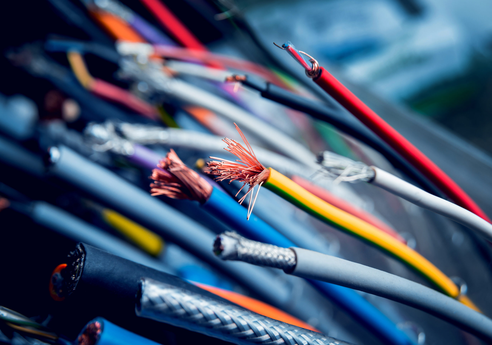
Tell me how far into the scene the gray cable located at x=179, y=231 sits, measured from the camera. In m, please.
0.110 meters

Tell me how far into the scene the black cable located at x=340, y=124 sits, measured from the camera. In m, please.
0.104 meters

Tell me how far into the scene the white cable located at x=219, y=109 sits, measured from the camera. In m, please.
0.136 meters

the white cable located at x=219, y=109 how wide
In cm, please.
0.6 centimeters

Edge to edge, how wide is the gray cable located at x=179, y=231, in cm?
0.9 centimeters

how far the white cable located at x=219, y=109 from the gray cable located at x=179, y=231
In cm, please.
5.0 centimeters

